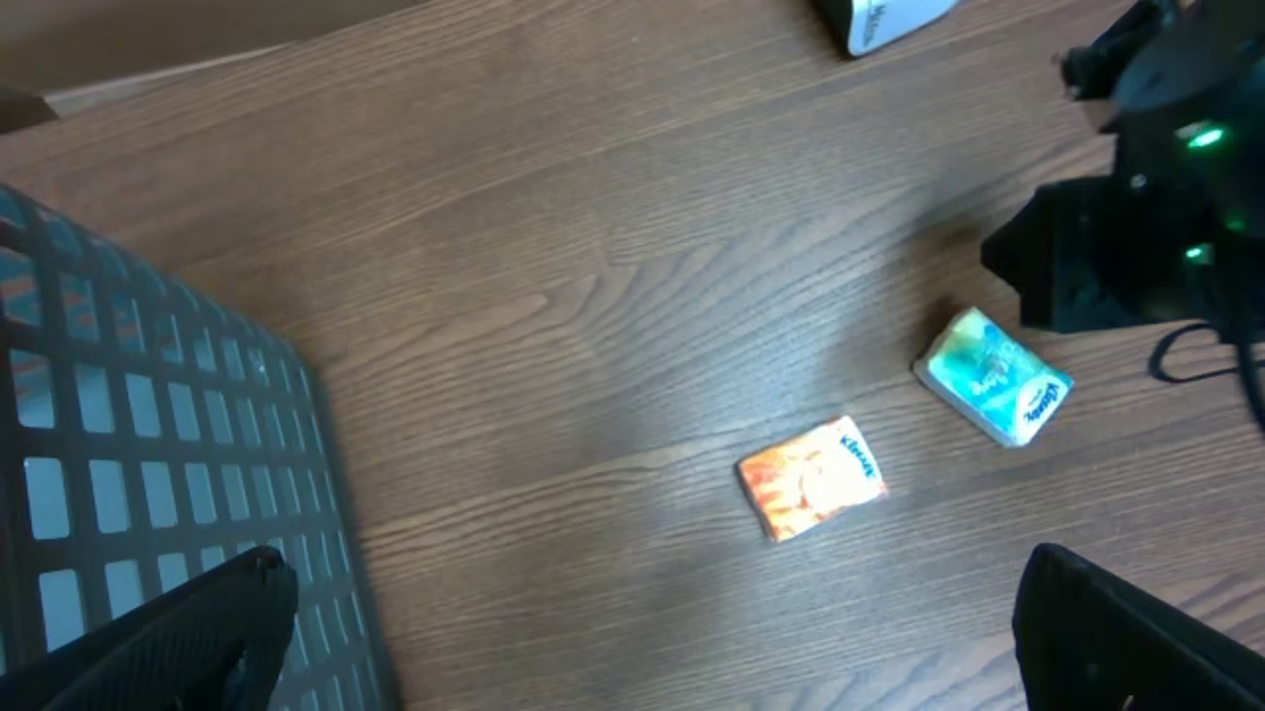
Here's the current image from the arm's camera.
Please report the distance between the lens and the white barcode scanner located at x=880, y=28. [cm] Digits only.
43
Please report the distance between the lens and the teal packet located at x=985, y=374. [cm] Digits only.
37
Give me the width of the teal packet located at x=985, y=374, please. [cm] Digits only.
5
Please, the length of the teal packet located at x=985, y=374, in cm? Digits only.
7
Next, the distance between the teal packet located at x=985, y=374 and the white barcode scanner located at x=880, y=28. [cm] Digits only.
24
